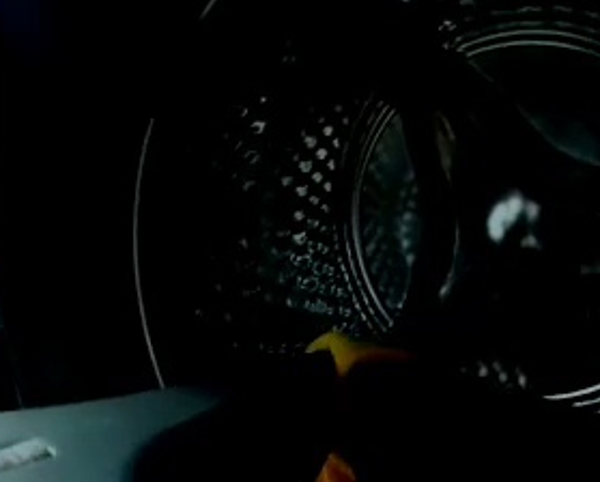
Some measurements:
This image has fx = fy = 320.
What's the depth of the dark perforated washing machine drum near (564,194) in this frame?
Answer:
11.9 in
For the spot at (297,183) and the spot at (259,110), which is farther from the camera?
Answer:
the spot at (297,183)
Are the camera and the spot at (508,231) separated by more than 7 in? Write 1 for yes and 0 for no.
Answer:
1
What's the camera's distance to the spot at (246,261)?
Answer:
15.8 in
Is the gap between the camera and the spot at (265,188) smaller than 10 in? Write 1 for yes and 0 for no.
Answer:
0
